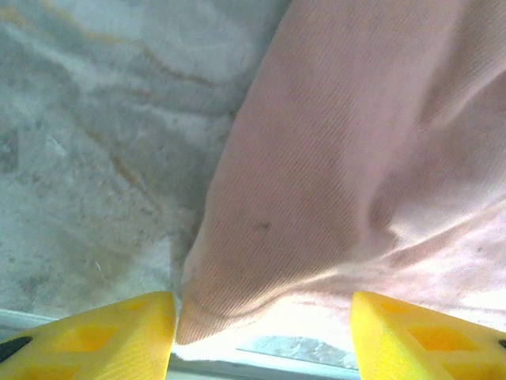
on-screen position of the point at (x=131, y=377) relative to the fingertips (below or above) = below
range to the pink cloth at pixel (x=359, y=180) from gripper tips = 2 inches
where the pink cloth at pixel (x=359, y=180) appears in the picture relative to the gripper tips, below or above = above
